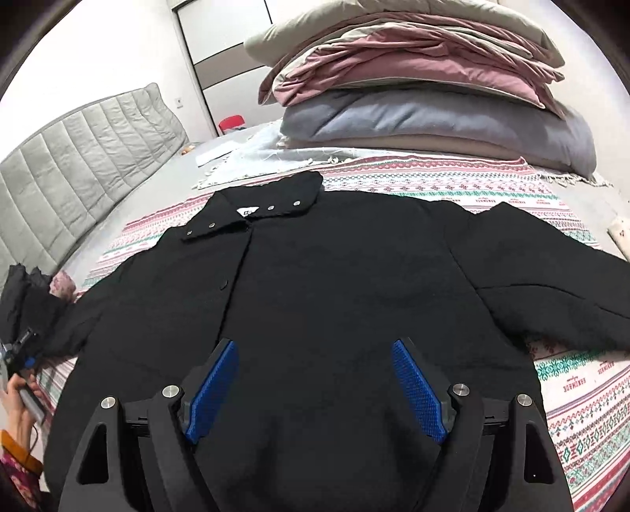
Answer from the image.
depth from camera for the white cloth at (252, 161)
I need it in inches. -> About 25.8 inches
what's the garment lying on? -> a bed with a patterned cover
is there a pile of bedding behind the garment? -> Yes, there is
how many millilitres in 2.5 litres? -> 2.5 litres is 2,500 millilitres.
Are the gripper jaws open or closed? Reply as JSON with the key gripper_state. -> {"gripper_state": "open"}
